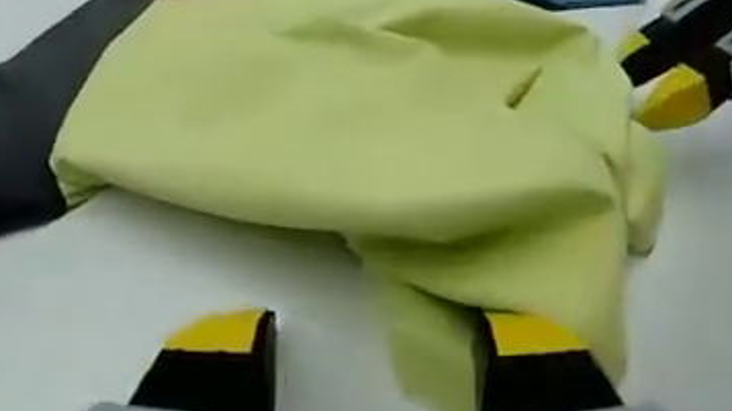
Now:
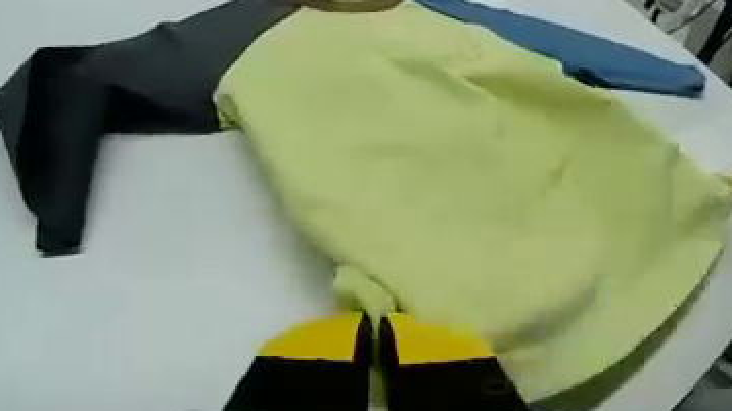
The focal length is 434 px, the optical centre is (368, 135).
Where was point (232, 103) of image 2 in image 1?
[74, 168]
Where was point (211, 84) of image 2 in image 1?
[51, 141]
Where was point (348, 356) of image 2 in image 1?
on the gripper
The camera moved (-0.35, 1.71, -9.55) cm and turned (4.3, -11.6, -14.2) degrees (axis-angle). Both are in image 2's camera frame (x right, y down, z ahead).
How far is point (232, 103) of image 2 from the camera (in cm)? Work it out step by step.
In image 1: (74, 168)
Lens distortion: too large to triangulate
Depth ≈ 27.1 cm
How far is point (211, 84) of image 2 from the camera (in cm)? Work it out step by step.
In image 1: (51, 141)
Lens distortion: too large to triangulate
Depth ≈ 28.8 cm
